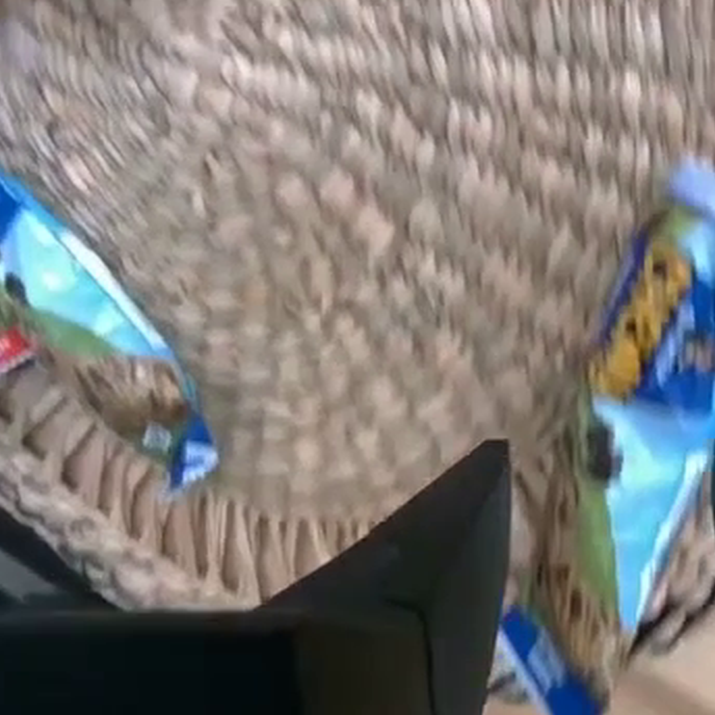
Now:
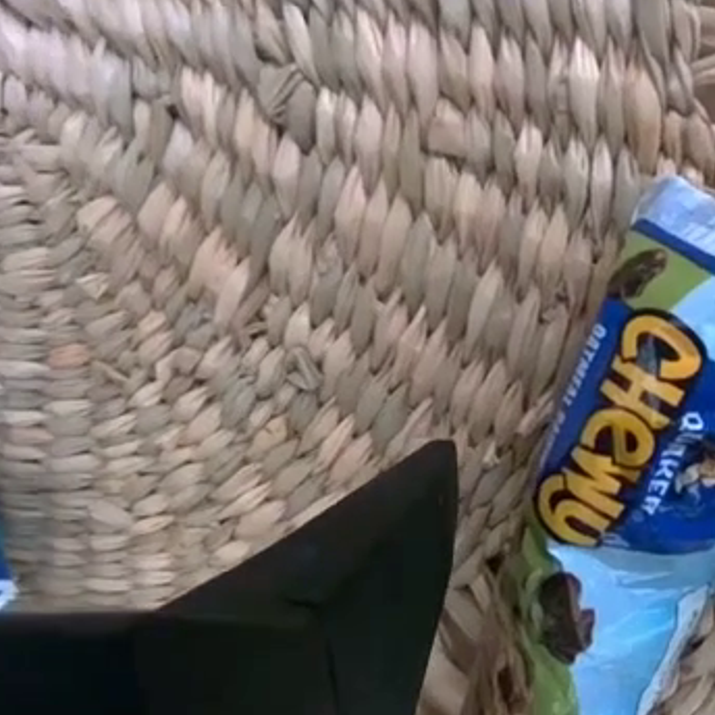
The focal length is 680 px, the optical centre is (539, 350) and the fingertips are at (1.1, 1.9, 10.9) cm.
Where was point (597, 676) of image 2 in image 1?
[626, 504]
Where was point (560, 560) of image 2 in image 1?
[600, 416]
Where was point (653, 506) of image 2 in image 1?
[663, 378]
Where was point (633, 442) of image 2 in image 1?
[647, 330]
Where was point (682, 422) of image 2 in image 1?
[680, 316]
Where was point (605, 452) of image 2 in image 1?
[630, 338]
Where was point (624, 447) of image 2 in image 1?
[642, 335]
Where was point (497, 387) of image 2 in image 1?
[566, 312]
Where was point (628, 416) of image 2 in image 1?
[645, 315]
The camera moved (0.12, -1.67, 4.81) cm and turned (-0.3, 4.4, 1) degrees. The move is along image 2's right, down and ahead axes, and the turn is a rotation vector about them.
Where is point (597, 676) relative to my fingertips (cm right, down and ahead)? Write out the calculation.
Match in image 1: (626, 504)
Lens distortion: small
Corrected for the turn = (626, 504) rotated by (0.3, -4.4, -1) degrees = (576, 498)
Shift in y = 498 - 676 = -178 px
Pixels from centre = 498 - 350 = 148 px
Depth = (focal length * move down - pixels from centre * move ahead) / shift = (680 * (-1.67) - 148 * 4.81) / (-178) = (-1135.6 - 711.88) / (-178) = -1847.48 / (-178) = 10.4 cm
Right of the camera = (x - centre x) * depth / focal length = (597 - 539) * 10.4 / 680 = 0.9 cm
Down from the camera = (y - centre y) * depth / focal length = (676 - 350) * 10.4 / 680 = 5.0 cm
From the fingertips = (right, down, depth) - fingertips = (0.9, 5.0, 10.4) - (1.1, 1.9, 10.9) = (-0.2, 3.1, -0.5) cm
Is that point where the fingertips would close? no
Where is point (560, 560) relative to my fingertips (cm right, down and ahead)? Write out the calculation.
Match in image 1: (600, 416)
Lens distortion: small
Corrected for the turn = (600, 416) rotated by (0.3, -4.4, -1) degrees = (549, 412)
Shift in y = 412 - 560 = -148 px
Pixels from centre = 412 - 350 = 62 px
Depth = (focal length * move down - pixels from centre * move ahead) / shift = (680 * (-1.67) - 62 * 4.81) / (-148) = (-1135.6 - 298.22) / (-148) = -1433.82 / (-148) = 9.7 cm
Right of the camera = (x - centre x) * depth / focal length = (560 - 539) * 9.7 / 680 = 0.3 cm
Down from the camera = (y - centre y) * depth / focal length = (560 - 350) * 9.7 / 680 = 3.0 cm
From the fingertips = (right, down, depth) - fingertips = (0.3, 3.0, 9.7) - (1.1, 1.9, 10.9) = (-0.8, 1.1, -1.2) cm
Is that point where the fingertips would close? yes
